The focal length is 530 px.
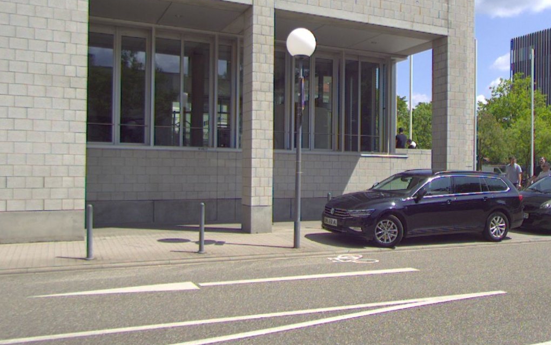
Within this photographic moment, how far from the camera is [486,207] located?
36.9 feet

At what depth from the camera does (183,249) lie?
29.5 ft

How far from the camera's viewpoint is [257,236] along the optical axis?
1035cm

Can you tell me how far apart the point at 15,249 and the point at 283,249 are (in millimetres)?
4234

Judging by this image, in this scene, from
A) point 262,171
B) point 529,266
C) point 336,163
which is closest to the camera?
point 529,266

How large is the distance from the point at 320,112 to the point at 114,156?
6714mm

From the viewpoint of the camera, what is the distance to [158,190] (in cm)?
1348

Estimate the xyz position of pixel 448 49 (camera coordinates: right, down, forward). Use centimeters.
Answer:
(456, -311, 1365)

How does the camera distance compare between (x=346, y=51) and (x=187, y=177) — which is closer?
(x=187, y=177)

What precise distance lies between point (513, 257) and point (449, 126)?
5761mm

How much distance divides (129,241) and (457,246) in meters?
5.98

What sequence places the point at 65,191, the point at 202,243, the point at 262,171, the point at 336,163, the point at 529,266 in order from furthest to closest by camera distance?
the point at 336,163
the point at 262,171
the point at 65,191
the point at 202,243
the point at 529,266

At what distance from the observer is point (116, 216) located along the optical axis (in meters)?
12.9

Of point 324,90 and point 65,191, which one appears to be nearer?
point 65,191

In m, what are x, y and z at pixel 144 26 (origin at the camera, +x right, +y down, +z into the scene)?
(-3.29, -3.54, 13.68)

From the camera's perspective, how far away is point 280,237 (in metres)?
10.4

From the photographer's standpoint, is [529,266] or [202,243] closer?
[529,266]

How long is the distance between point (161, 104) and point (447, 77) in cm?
1211

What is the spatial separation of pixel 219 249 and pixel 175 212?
4828mm

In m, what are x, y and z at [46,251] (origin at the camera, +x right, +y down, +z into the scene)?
(-3.53, 1.17, 8.54)

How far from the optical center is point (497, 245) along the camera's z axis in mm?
10102

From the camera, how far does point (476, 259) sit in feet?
27.1

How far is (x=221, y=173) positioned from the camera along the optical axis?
14070mm
